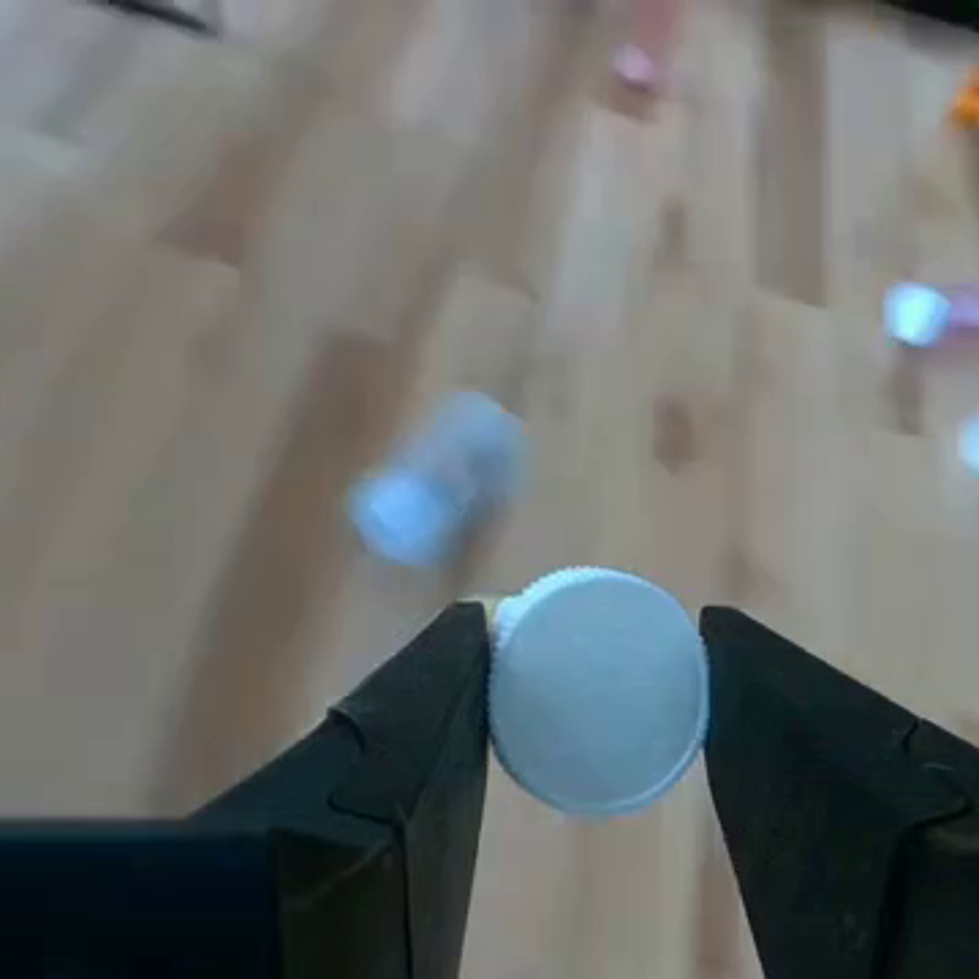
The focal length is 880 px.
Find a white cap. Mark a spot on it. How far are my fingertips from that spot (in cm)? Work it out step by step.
Where the fingertips would meet: at (609, 651), depth ≈ 11.0 cm
White cap: at (596, 697), depth ≈ 9.1 cm
Forward = object depth - fingertip depth = 9.1 - 11.0 = -1.9 cm
Right of the fingertips ≈ -0.3 cm
Down from the fingertips ≈ 0.1 cm
Total distance = sqrt(forward^2 + right^2 + down^2) = sqrt((-1.9)^2 + (-0.3)^2 + 0.1^2) = 1.9 cm
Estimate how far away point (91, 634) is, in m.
0.284
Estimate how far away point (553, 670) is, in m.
0.090
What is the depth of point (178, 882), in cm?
3.4
